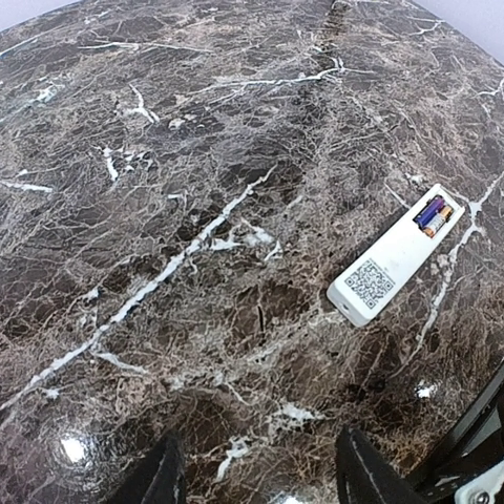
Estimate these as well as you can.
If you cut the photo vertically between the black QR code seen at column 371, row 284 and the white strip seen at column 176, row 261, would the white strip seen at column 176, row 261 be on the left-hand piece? Yes
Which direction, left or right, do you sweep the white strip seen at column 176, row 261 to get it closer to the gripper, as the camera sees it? Right
